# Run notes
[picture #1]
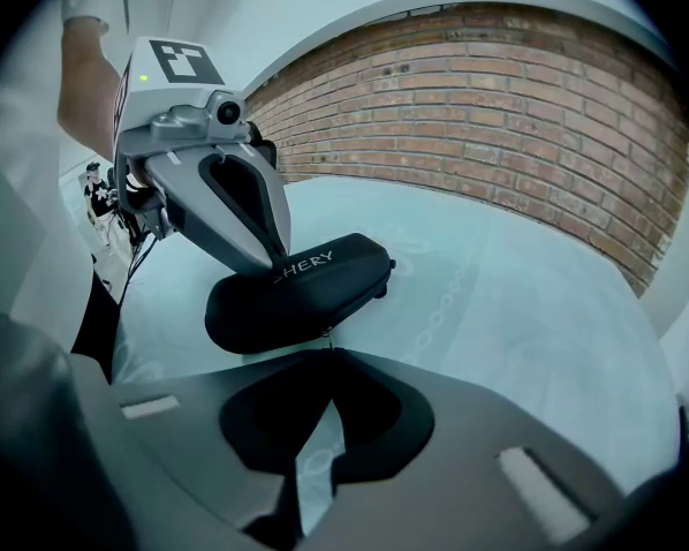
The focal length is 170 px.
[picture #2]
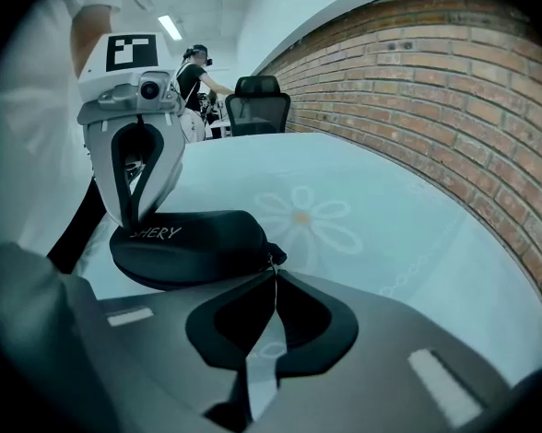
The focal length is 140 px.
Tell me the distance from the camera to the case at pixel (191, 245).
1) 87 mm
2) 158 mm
1)

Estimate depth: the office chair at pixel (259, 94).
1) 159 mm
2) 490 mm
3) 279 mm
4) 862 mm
4)

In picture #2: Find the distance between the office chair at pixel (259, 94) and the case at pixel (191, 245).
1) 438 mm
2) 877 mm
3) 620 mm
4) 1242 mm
4)

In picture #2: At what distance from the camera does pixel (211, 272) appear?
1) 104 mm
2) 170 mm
1)

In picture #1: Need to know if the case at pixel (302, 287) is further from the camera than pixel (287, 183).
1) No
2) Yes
1)

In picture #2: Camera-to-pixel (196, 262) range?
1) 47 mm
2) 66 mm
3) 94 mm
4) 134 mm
3)

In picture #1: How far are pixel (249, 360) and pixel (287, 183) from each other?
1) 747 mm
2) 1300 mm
2)

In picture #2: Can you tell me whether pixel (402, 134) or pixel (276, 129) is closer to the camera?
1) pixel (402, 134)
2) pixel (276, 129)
1)

